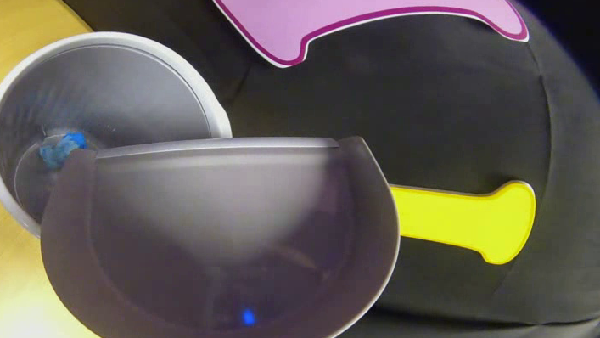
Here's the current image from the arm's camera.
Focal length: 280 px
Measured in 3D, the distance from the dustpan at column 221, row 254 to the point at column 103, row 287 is 7.6 cm.
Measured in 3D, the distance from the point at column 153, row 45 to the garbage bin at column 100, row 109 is 10.7 cm.
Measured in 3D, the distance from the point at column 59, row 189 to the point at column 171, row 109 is 18.2 cm.
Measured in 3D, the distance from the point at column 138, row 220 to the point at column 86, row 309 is 7.3 cm.
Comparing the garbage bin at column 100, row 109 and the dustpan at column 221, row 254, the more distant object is the garbage bin.
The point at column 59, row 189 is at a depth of 11.6 cm.
